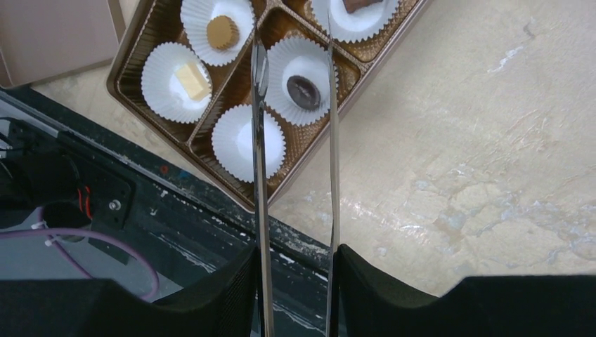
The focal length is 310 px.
Query: Starting from the centre of the picture, which direction leads toward the white fluted paper cup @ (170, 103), left or right?
Result: left
Query: Counting objects from the left edge of the photo, would the round dark chocolate @ (303, 91) be counted before the white fluted paper cup?
Result: no
Query: If this photo were flipped upside down, would the round dark chocolate @ (303, 91) appear below the small tan chocolate @ (222, 29)?
Result: no
Query: In top-left-origin pixel coordinates, would checking whether the y of the white fluted paper cup is below the y of the small tan chocolate @ (222, 29) numerically return true?
Result: no
